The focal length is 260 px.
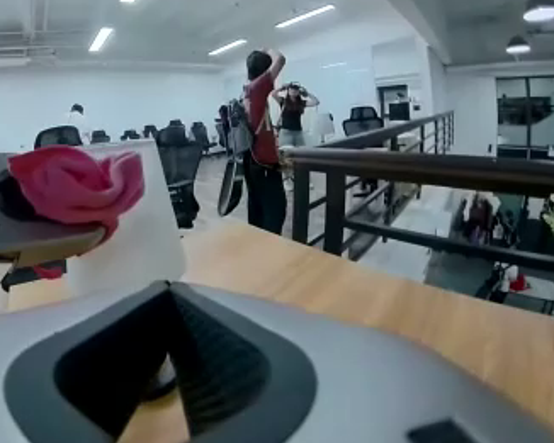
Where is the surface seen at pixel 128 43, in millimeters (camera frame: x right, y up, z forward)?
(-2870, 3703, 3837)

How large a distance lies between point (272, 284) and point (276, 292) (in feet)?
0.11

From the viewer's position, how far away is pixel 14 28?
75.99 inches

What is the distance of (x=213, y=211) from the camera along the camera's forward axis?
10.496ft

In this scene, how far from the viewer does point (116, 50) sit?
374.7 cm

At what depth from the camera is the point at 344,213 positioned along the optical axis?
0.97 meters

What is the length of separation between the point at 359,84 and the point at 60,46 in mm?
5865

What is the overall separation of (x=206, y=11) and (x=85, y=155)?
5581 millimetres

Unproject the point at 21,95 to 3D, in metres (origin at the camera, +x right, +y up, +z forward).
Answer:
(-4.768, 2.230, 2.822)

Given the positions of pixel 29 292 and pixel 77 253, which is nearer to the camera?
pixel 77 253

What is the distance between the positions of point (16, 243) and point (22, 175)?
0.05 metres

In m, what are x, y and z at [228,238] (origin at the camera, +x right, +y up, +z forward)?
(-0.156, -0.059, 0.872)

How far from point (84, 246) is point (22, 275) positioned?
127.6cm

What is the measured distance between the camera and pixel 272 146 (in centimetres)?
172.7

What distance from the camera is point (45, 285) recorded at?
1.630 ft

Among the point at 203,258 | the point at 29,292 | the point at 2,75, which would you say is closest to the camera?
the point at 29,292

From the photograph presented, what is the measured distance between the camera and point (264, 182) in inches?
70.40

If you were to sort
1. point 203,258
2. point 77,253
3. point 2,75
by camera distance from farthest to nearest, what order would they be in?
point 2,75 > point 203,258 > point 77,253

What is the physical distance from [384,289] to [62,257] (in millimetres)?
660

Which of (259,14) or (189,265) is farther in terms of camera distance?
(259,14)

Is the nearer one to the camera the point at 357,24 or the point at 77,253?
the point at 77,253

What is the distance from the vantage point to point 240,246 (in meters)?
0.83

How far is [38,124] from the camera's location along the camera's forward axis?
3.27 meters
